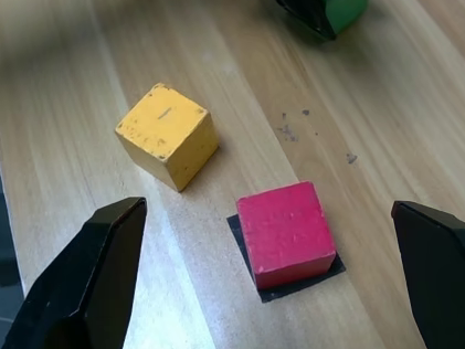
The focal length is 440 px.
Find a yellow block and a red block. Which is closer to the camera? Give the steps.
Yellow block: pixel (166, 133), depth: about 24.3 cm
Red block: pixel (288, 240), depth: about 20.8 cm
Comparison: 20.8 < 24.3
Closer: red block
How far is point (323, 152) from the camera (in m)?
0.27
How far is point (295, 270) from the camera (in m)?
0.21
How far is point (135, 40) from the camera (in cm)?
31.9
